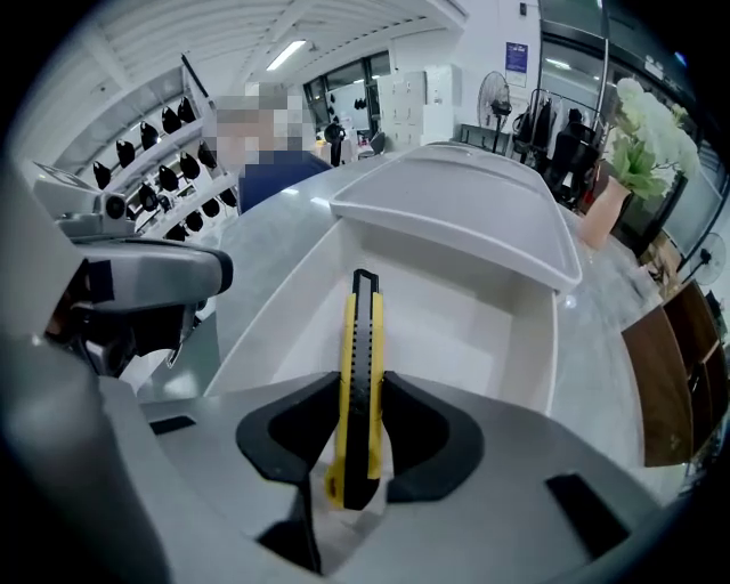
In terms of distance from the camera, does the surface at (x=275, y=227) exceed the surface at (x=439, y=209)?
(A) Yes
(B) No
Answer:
A
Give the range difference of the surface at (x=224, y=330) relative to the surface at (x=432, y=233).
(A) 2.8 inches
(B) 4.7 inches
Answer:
A
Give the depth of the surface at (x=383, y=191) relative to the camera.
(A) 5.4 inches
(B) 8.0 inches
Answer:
A
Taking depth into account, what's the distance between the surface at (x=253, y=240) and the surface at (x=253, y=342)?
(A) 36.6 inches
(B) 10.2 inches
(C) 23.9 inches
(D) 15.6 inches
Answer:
B
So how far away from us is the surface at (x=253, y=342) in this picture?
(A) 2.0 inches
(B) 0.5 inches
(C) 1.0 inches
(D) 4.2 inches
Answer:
D
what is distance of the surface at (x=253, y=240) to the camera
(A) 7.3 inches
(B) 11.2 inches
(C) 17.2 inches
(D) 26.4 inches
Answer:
B
